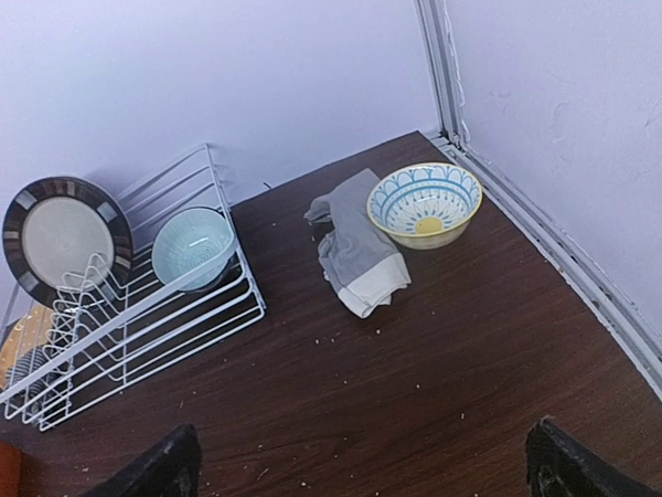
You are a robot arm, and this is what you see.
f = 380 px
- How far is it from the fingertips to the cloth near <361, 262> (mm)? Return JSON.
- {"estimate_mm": 291}
